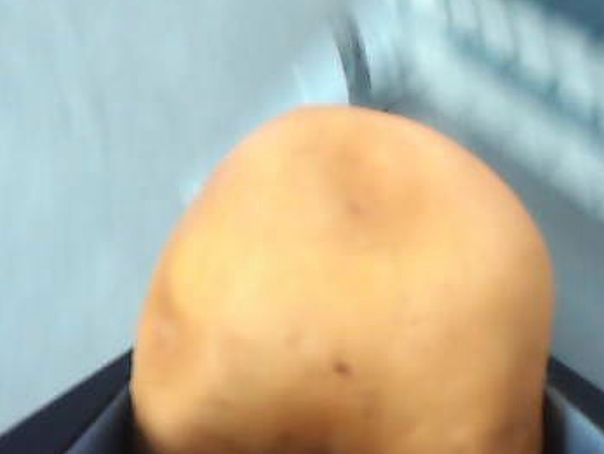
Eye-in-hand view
### Measure the straight-line distance from pixel (232, 204) to the potato at (343, 334).
2.2 centimeters

### Measure the straight-line distance from pixel (364, 214) to pixel (16, 287).
41.9 centimeters

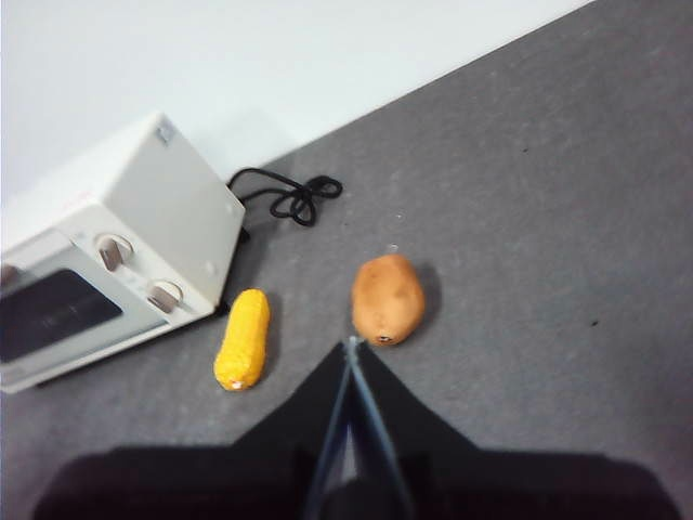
### Measure the straight-line distance from the bench at (541, 218) to the yellow corn cob at (243, 338).
31.0 centimeters

### Measure the straight-line distance from the oven at (119, 249) to the potato at (388, 299).
28.5 centimeters

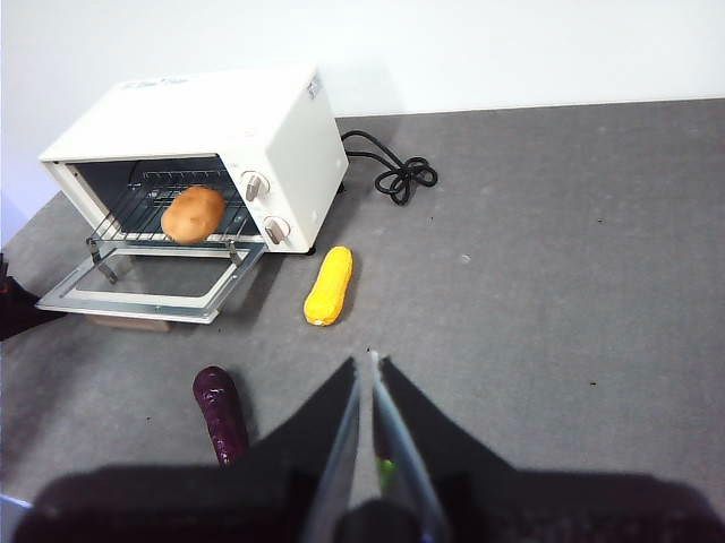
### Measure the straight-line distance from the oven at (204, 114) to pixel (15, 136).
88.2 centimeters

### Measure the straight-line distance from pixel (24, 473) to the potato at (194, 213).
36.7 centimeters

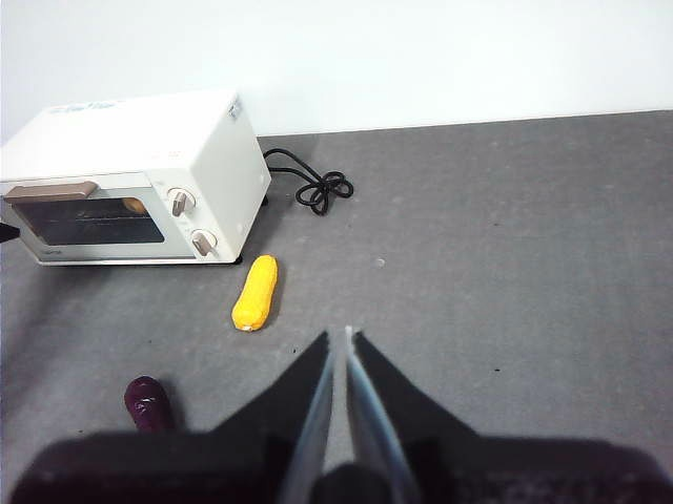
### Measure the straight-line distance from pixel (255, 250) to the oven at (138, 147).
22.7 centimeters

### Measure the straight-line distance from pixel (225, 427) to the dark grey table at (505, 232).
66.0 centimeters

